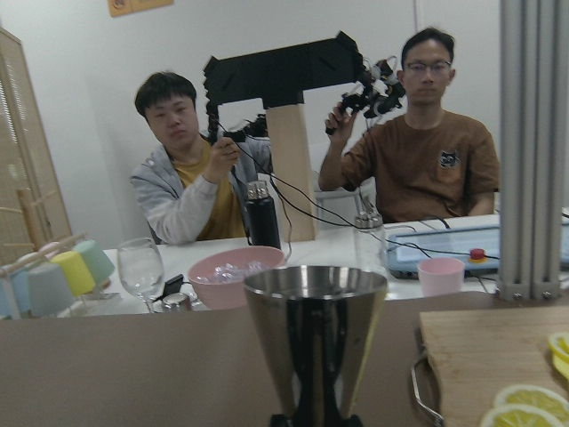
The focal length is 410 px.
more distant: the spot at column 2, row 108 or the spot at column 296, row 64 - The spot at column 2, row 108
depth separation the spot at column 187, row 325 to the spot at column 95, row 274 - 297 millimetres
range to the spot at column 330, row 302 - 112 millimetres
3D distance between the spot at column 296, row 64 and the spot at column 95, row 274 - 704 millimetres
